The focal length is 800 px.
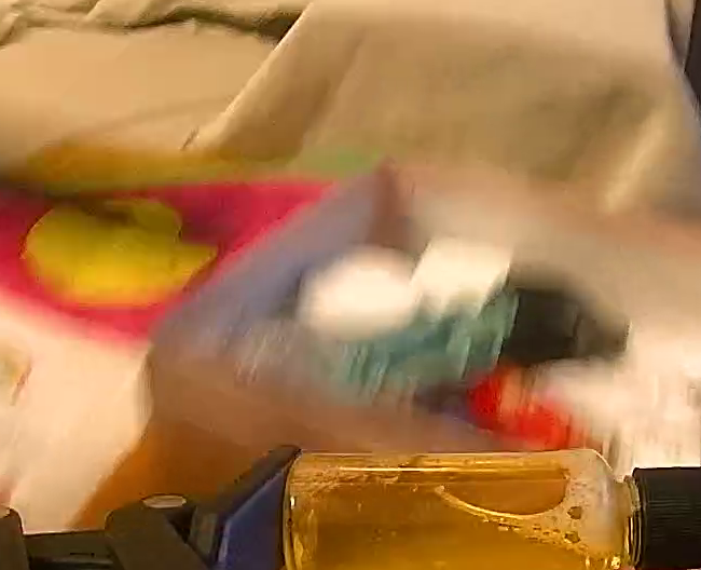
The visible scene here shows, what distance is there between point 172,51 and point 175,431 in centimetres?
86.1

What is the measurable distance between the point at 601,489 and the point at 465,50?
0.416 m

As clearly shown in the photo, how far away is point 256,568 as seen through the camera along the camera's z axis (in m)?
0.113

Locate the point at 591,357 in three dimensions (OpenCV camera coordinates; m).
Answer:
(0.108, 0.033, 0.351)

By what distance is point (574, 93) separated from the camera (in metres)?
0.480

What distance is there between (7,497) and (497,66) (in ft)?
1.233

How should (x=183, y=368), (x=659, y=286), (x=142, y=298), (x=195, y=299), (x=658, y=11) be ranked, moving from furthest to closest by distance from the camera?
(x=658, y=11) > (x=142, y=298) > (x=659, y=286) > (x=195, y=299) > (x=183, y=368)

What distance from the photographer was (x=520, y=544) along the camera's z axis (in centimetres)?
12.0

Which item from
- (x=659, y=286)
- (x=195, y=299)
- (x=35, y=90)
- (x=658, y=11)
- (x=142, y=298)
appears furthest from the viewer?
(x=35, y=90)

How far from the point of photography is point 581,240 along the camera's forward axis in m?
0.386

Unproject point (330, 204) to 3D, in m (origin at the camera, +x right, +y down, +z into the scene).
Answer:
(-0.010, -0.037, 0.376)

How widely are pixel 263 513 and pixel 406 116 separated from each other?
17.23 inches

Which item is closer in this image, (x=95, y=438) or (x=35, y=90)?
(x=95, y=438)

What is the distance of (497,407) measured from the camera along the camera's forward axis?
11.81 inches

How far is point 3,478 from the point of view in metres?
0.300

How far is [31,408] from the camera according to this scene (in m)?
0.337

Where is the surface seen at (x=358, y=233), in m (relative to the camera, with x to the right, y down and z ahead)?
(0.004, -0.026, 0.405)

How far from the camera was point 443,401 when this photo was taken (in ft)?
0.975

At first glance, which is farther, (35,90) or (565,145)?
(35,90)

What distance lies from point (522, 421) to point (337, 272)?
11.4 centimetres

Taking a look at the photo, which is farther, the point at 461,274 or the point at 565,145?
the point at 565,145

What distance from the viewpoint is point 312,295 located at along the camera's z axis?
1.156 ft
